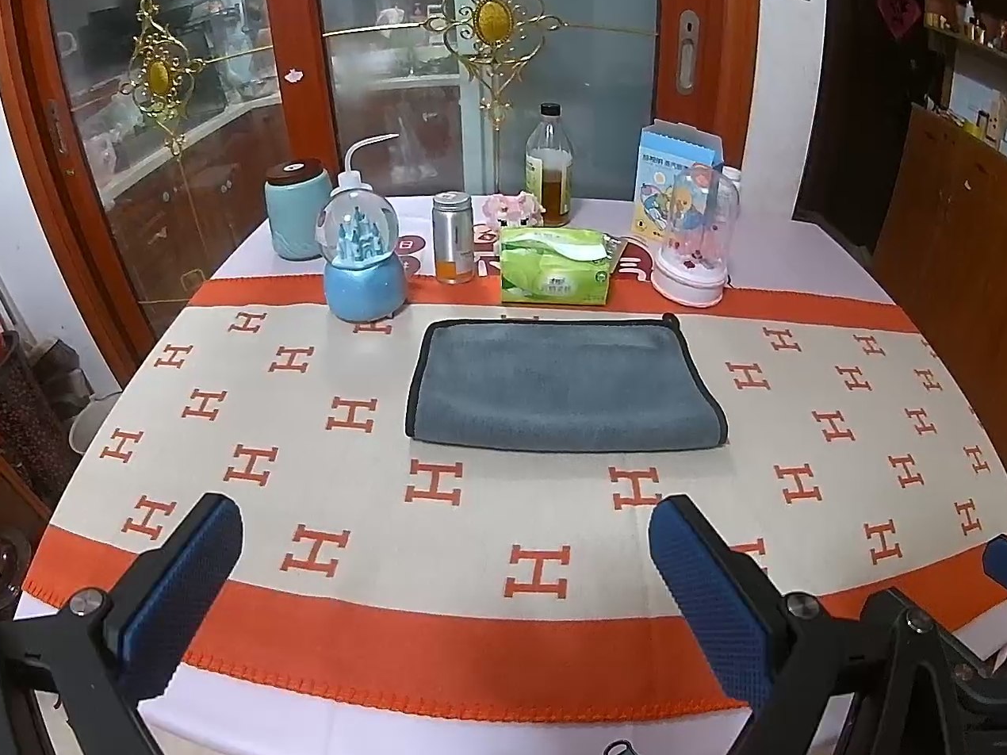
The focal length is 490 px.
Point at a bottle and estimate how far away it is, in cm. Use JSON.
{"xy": [551, 154], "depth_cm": 69.3}
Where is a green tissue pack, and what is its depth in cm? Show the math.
Location: (546, 265)
Opposite edges: (498, 263), (612, 267)
Apparent size = sqrt((612 - 498)^2 + (267 - 263)^2) = 114 px
Real size: about 13.7 cm
Distance = focal length * real size / apparent size = 490 * 13.7 / 114 = 58.9 cm
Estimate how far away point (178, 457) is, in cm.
43.9
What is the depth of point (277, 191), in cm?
65.6
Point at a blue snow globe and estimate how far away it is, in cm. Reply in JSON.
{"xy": [357, 229], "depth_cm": 53.8}
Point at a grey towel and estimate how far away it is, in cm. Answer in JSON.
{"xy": [537, 386], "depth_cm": 47.4}
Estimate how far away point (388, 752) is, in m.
0.240
